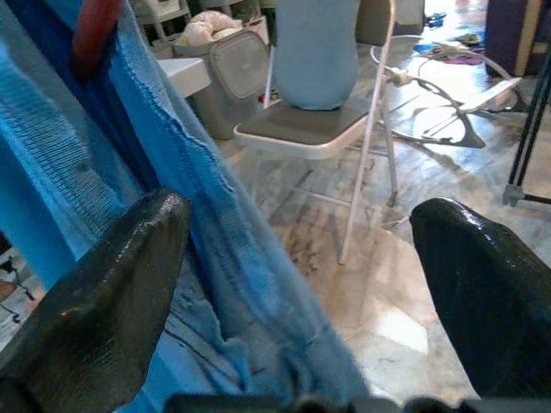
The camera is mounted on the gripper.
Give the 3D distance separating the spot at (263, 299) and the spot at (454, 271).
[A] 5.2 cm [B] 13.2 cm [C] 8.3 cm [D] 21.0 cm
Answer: A
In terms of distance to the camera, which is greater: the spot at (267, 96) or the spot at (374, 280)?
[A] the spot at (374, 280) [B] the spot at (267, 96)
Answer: B
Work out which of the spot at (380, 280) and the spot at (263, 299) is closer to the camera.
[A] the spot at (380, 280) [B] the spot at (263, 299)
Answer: B
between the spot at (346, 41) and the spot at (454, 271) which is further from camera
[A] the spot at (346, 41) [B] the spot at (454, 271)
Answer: A
